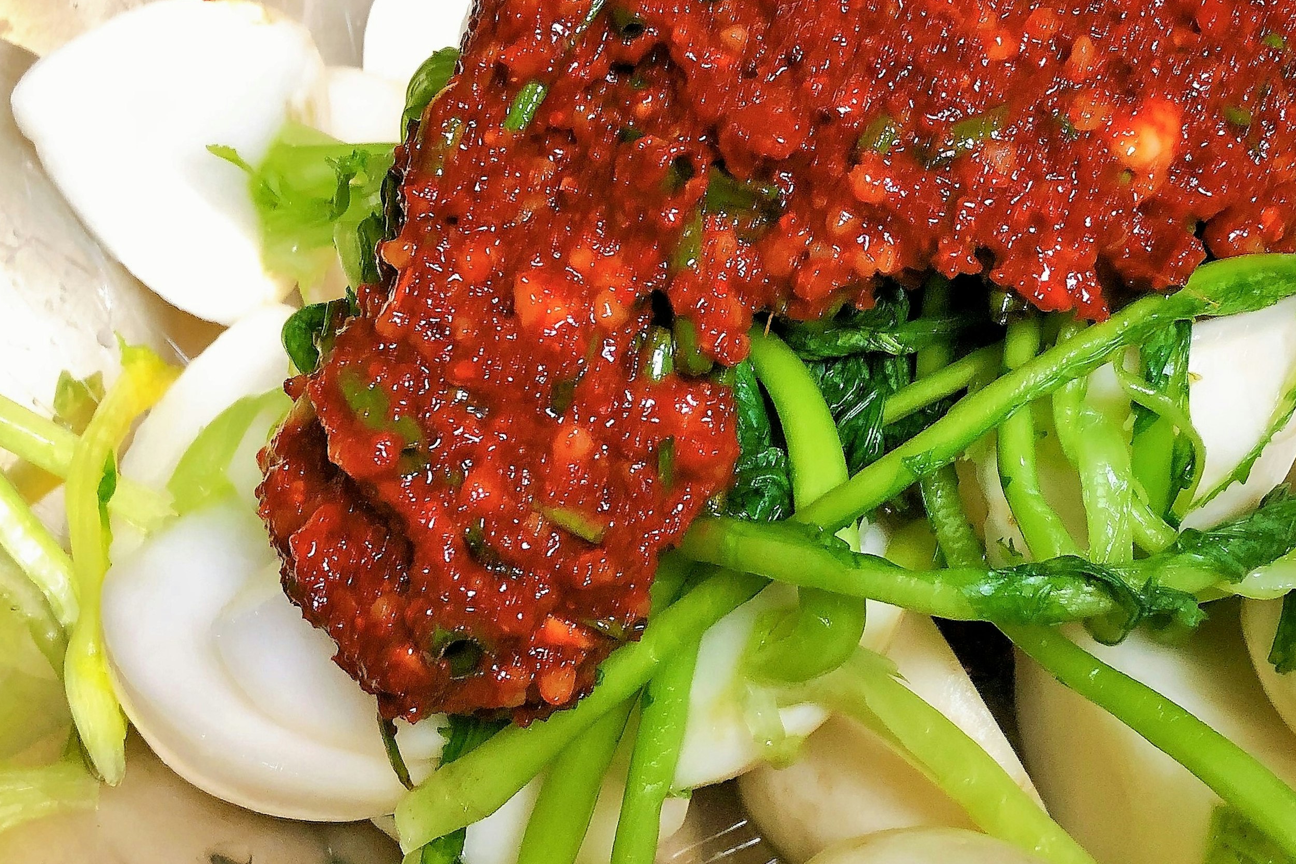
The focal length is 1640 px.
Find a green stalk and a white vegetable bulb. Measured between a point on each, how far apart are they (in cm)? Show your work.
Green stalk: pixel (1075, 361), depth ~ 17.9 cm
White vegetable bulb: pixel (238, 626), depth ~ 18.8 cm
Difference in the image plane ~ 9.9 cm
Depth difference = 18.8 - 17.9 = 0.9 cm
Total distance = sqrt(difference in the image plane**2 + depth difference**2) = sqrt(9.9**2 + 0.9**2) = 9.9 cm
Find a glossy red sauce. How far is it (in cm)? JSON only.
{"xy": [749, 207], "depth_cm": 17.6}
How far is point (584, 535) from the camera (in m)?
0.166
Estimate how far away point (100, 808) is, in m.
0.202
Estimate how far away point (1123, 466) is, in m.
0.180
